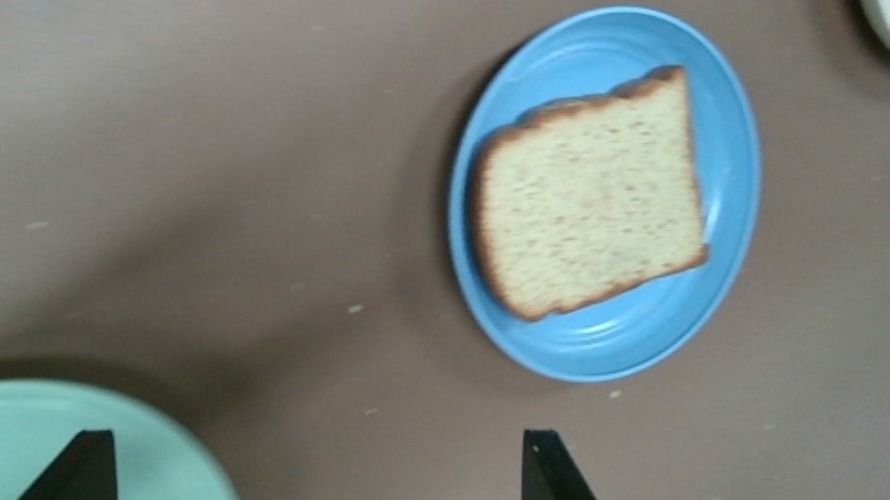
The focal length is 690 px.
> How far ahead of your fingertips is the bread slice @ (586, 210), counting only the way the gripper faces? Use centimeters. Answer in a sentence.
The approach depth from the fingertips to the bread slice @ (586, 210) is about 20.0 centimeters.
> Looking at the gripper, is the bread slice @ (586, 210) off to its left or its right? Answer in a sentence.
To center on the bread slice @ (586, 210), the arm must translate right.
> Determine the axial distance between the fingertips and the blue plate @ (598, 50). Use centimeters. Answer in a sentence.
Ignoring sideways offset, the blue plate @ (598, 50) is ahead of the fingertips along the approach axis by 21.6 centimeters.
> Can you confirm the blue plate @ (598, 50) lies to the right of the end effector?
yes
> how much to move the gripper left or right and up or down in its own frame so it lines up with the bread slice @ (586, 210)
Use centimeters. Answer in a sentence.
In the gripper's own frame, pointing the fingers straight at the bread slice @ (586, 210) calls for a shift of 12.6 centimeters right and 3.1 centimeters up.
